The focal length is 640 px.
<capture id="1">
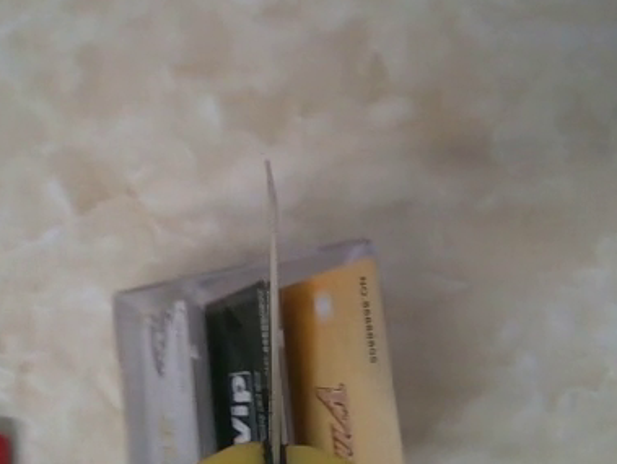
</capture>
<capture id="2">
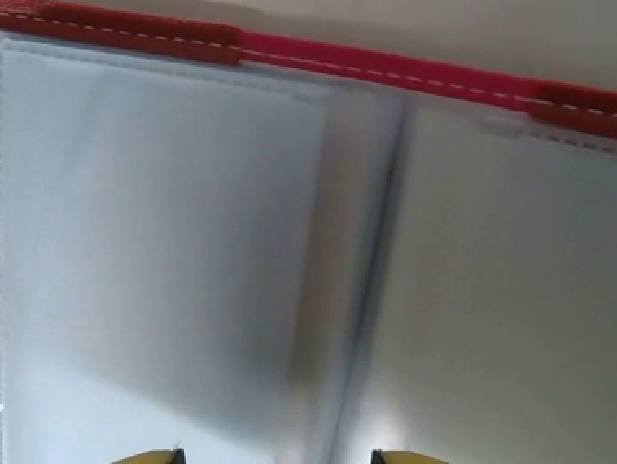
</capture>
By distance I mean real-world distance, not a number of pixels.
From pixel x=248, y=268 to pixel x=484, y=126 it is 4.1 cm.
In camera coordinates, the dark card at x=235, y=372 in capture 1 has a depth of 21.5 cm.
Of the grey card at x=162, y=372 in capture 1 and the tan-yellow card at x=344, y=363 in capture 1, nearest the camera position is the tan-yellow card.
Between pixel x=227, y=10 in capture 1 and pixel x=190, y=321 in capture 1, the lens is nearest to pixel x=190, y=321 in capture 1.
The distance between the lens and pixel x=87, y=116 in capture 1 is 30.6 cm.
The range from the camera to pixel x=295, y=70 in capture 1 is 27.8 cm.
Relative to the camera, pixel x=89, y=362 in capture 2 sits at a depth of 11.0 cm.
